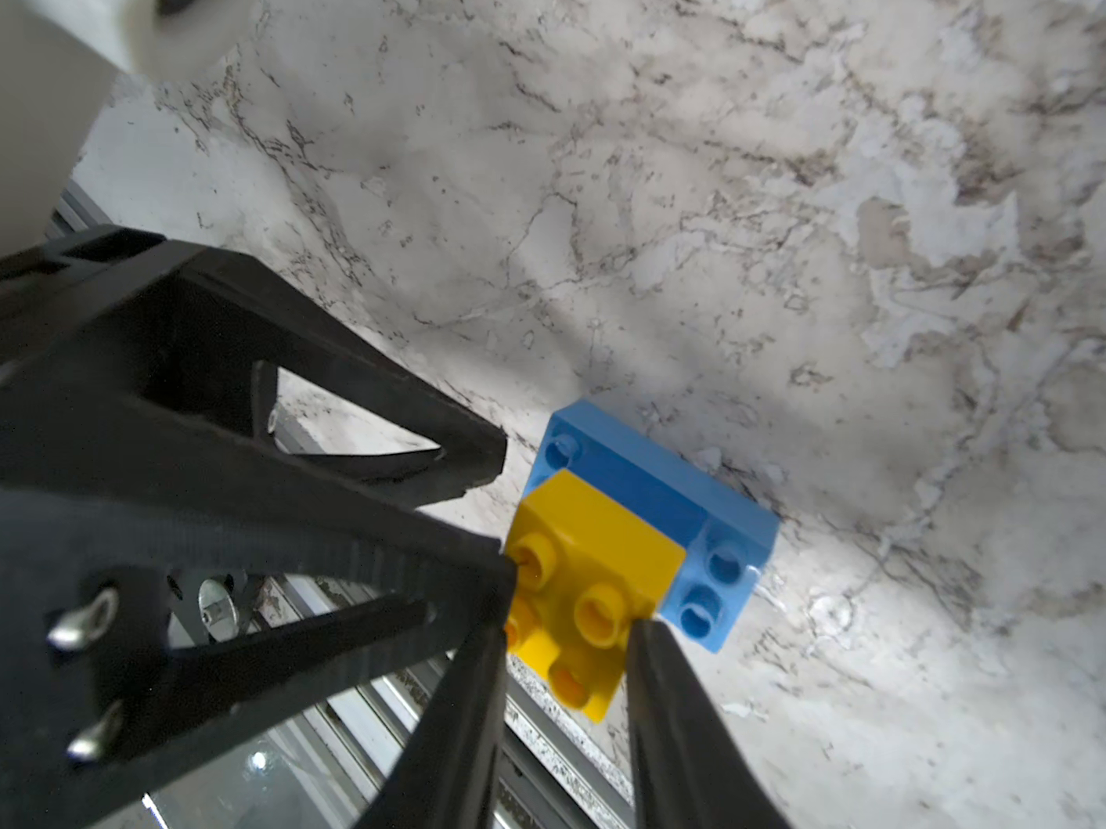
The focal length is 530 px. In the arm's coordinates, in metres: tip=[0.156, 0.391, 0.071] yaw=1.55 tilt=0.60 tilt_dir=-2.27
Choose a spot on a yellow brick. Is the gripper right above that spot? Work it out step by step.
Yellow brick: pixel (598, 566)
Spot straight below the gripper: (569, 641)
Offset right in the image ≈ 0.005 m
Offset up in the image ≈ 0.014 m
Image right, in the arm's axes = (cos(yaw), sin(yaw)) = (cos(1.55), sin(1.55)) = (0.021, 1.000)
Image up, in the arm's axes = (-sin(yaw), cos(yaw)) = (-1.000, 0.021)
Move = offset right × image right + offset up × image up = 0.005 × (0.021, 1.000) + 0.014 × (-1.000, 0.021) = (-0.014, 0.005) m
Goal = tip + move = (0.156, 0.391) + (-0.014, 0.005) = (0.142, 0.396) m
Distance to move = √((-0.014)² + 0.005²) = 0.015 m
Lined up (within 0.02 m)? 0.015 < 0.02, so yes
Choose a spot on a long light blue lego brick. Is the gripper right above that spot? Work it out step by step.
Long light blue lego brick: pixel (723, 530)
Spot straight below the gripper: (569, 641)
Offset right in the image ≈ 0.021 m
Offset up in the image ≈ 0.009 m
Image right, in the arm's axes = (cos(yaw), sin(yaw)) = (cos(1.55), sin(1.55)) = (0.021, 1.000)
Image up, in the arm's axes = (-sin(yaw), cos(yaw)) = (-1.000, 0.021)
Move = offset right × image right + offset up × image up = 0.021 × (0.021, 1.000) + 0.009 × (-1.000, 0.021) = (-0.009, 0.021) m
Goal = tip + move = (0.156, 0.391) + (-0.009, 0.021) = (0.147, 0.412) m
Distance to move = √((-0.009)² + 0.021²) = 0.023 m
Lined up (within 0.02 m)? 0.023 ≥ 0.02, so no
